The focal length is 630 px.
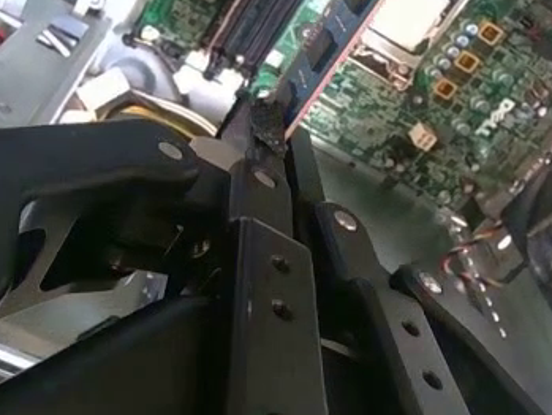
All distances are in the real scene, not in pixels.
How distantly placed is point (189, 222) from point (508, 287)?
278 millimetres

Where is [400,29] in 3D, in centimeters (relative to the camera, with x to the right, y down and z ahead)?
(6.6, -9.4, 32.9)

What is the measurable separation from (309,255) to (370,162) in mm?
288

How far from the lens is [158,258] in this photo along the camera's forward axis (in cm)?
11.1

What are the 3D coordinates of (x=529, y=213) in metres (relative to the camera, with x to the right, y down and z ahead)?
(0.129, 0.002, 0.326)

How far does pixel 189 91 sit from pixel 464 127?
0.159 meters

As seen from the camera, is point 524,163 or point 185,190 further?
point 524,163

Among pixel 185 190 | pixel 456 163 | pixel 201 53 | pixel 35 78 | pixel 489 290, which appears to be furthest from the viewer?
pixel 456 163

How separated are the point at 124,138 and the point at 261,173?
0.098 ft

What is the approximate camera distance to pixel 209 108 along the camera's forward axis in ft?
1.201

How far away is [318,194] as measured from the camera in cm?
13.7

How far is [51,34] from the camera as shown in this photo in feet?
0.962

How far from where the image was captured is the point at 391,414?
80mm

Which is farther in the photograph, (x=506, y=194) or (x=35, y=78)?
(x=506, y=194)

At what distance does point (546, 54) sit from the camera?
346mm

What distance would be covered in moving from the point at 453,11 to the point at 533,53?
0.186 ft

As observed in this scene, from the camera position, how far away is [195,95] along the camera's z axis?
14.17 inches

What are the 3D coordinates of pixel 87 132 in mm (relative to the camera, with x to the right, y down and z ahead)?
(-31, -13, 102)

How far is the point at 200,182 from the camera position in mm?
116

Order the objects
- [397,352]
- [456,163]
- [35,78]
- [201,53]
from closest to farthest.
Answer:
[397,352] → [35,78] → [201,53] → [456,163]

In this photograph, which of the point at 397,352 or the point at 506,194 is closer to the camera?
the point at 397,352

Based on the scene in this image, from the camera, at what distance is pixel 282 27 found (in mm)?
325
